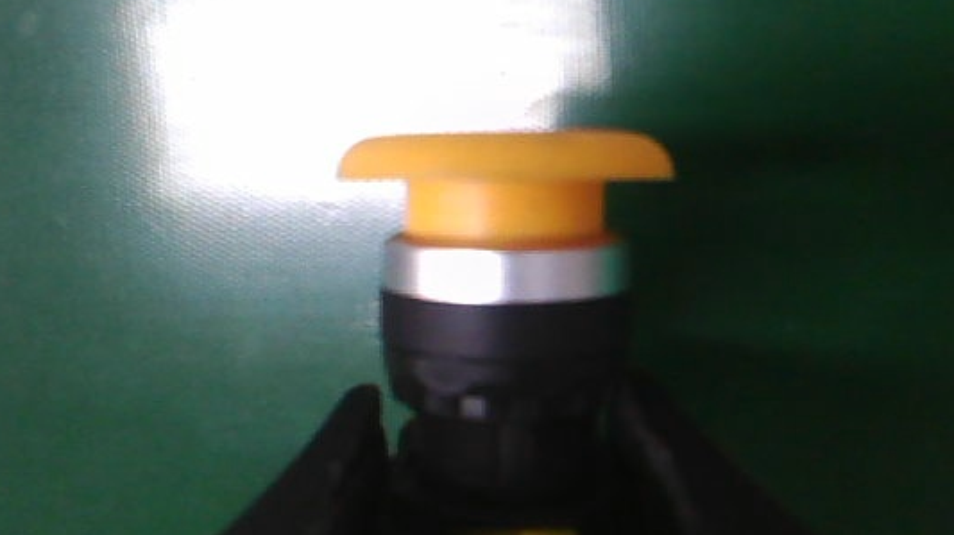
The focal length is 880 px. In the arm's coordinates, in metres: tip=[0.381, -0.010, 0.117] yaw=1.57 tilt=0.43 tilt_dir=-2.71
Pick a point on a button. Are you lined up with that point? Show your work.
Button: pixel (505, 267)
Spot straight below the gripper: (512, 450)
Error right in the picture: about 0.005 m
Error up in the picture: about 0.025 m
Picture right, in the arm's axes = (cos(yaw), sin(yaw)) = (cos(1.57), sin(1.57)) = (0.001, 1.000)
Picture up, in the arm's axes = (-sin(yaw), cos(yaw)) = (-1.000, 0.001)
Move = error right * picture right + error up * picture up = 0.005 * (0.001, 1.000) + 0.025 * (-1.000, 0.001) = (-0.025, 0.005) m
Target = tip + move = (0.381, -0.010) + (-0.025, 0.005) = (0.356, -0.005) m
Distance to move = sqrt((-0.025)^2 + 0.005^2) = 0.025 m
Lined up (within 0.02 m)? 0.025 >= 0.02, so no
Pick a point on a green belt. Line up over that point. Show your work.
Green belt: pixel (138, 281)
Spot straight below the gripper: (512, 450)
Error right in the picture: about -0.076 m
Error up in the picture: about 0.021 m
Picture right, in the arm's axes = (cos(yaw), sin(yaw)) = (cos(1.57), sin(1.57)) = (0.001, 1.000)
Picture up, in the arm's axes = (-sin(yaw), cos(yaw)) = (-1.000, 0.001)
Move = error right * picture right + error up * picture up = -0.076 * (0.001, 1.000) + 0.021 * (-1.000, 0.001) = (-0.021, -0.076) m
Target = tip + move = (0.381, -0.010) + (-0.021, -0.076) = (0.360, -0.086) m
Distance to move = sqrt((-0.021)^2 + (-0.076)^2) = 0.079 m
Lined up to begin with (within 0.02 m)? 0.079 >= 0.02, so no
